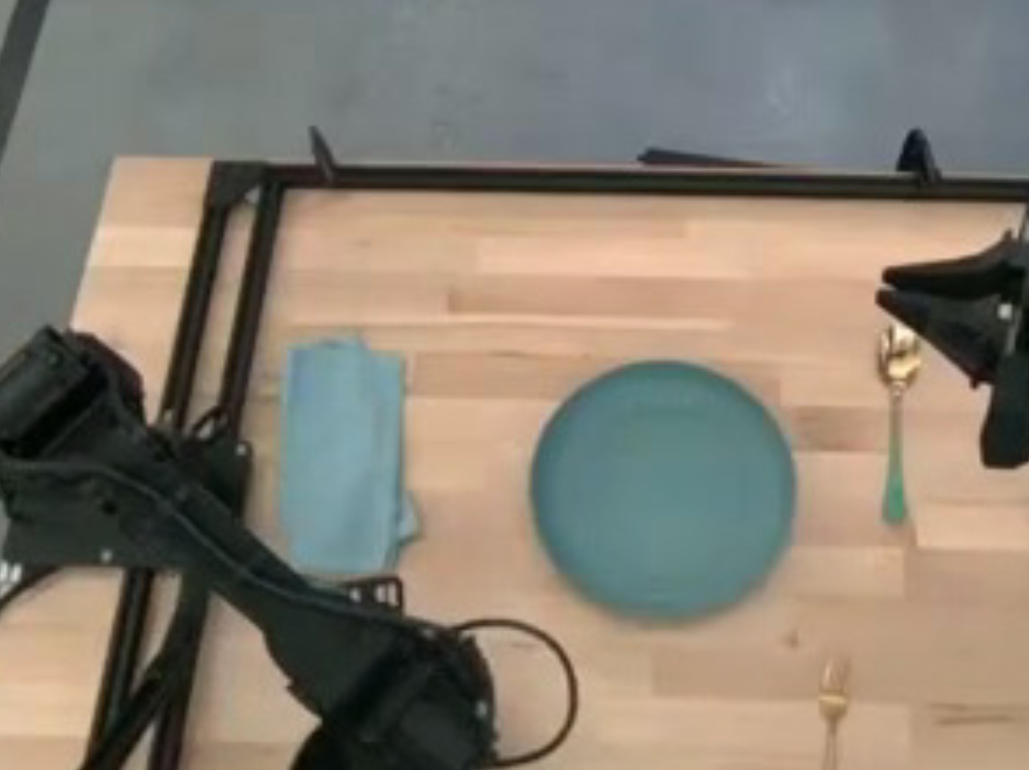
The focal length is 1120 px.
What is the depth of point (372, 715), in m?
0.735
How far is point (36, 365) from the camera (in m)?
0.669
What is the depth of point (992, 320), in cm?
62.4
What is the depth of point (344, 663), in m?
0.696
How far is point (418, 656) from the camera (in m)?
0.758
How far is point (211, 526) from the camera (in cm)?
66.7
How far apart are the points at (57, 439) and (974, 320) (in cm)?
55.6
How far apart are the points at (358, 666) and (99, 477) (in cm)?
19.2
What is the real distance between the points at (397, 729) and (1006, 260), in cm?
49.7
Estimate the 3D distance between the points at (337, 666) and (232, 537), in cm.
10.4
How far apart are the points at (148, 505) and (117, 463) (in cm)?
3.0
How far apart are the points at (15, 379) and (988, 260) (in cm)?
58.4
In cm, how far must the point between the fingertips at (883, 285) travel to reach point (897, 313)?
2.0
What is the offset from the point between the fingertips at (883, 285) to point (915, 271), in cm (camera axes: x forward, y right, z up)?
-0.5, 1.8, 0.8
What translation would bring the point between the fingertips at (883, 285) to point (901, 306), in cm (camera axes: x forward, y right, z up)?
-1.4, 0.7, -1.4
